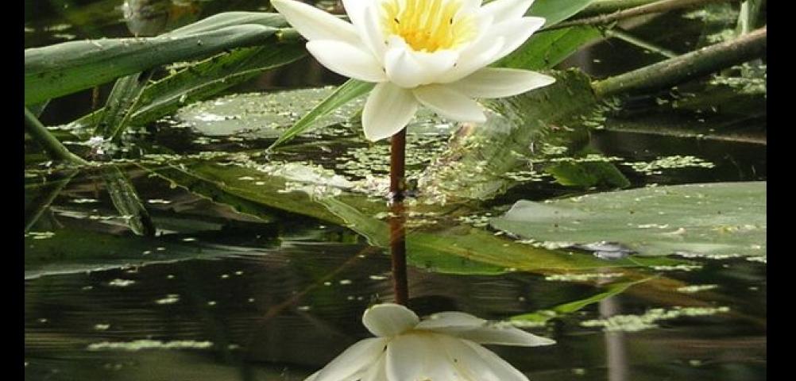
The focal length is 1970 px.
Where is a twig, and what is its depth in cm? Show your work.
Pixel: (686, 66)
Opposite edges: (595, 93), (766, 40)
Size in the image = √((766 - 595)² + (93 - 40)²) = 179 px
Actual size ≈ 9.3 cm
Depth = focal length × actual size / size in the image = 1970 × 9.3 / 179 = 102.4 cm
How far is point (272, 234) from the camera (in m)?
0.844
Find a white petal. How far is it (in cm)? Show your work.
Pixel: (500, 82)
Opposite edges: (448, 85), (554, 78)
Size in the image = √((554 - 448)² + (85 - 78)²) = 106 px
Actual size ≈ 4.5 cm
Depth = focal length × actual size / size in the image = 1970 × 4.5 / 106 = 83.6 cm
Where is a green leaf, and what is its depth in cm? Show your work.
Pixel: (652, 220)
Opposite edges: (492, 222), (764, 220)
Size in the image = √((764 - 492)² + (222 - 220)²) = 272 px
Actual size ≈ 11.2 cm
Depth = focal length × actual size / size in the image = 1970 × 11.2 / 272 = 81.1 cm
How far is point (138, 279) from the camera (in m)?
0.786
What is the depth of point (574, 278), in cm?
77.1
